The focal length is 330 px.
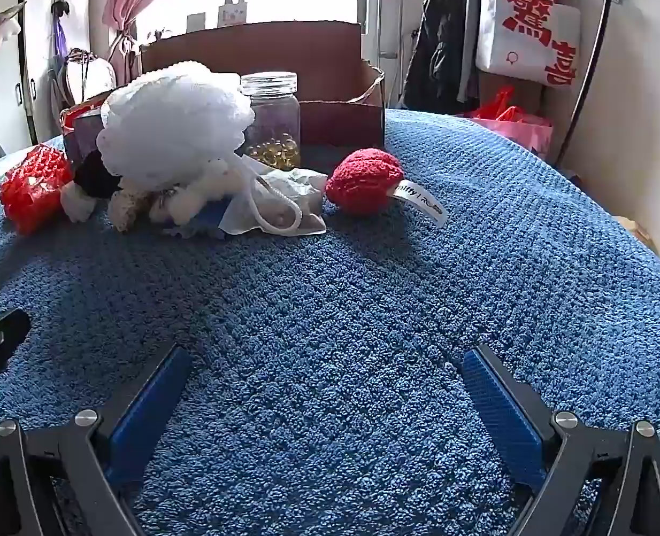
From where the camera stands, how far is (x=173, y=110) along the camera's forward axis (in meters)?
0.141

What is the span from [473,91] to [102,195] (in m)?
1.143

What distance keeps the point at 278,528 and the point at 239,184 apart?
6.32 inches

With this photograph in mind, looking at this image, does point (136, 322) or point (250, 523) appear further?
point (136, 322)

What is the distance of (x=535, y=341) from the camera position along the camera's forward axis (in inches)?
4.54

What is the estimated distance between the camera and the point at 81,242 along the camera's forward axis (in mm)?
163

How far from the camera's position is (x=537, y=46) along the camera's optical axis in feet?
2.270

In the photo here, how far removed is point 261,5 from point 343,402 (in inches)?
88.22

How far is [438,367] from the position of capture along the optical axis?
109 millimetres

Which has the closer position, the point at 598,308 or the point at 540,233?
the point at 598,308

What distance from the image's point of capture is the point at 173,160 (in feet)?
0.513

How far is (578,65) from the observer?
69.9cm

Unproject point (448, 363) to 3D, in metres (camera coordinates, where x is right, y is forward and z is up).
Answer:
(0.042, 0.110, -0.034)

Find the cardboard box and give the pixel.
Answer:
(273, 47)

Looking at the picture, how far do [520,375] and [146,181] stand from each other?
203mm

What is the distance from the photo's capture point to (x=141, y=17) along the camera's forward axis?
4.897 feet

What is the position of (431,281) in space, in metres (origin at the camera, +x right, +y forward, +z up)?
(0.046, 0.146, -0.007)

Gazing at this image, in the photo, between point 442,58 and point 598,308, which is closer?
point 598,308
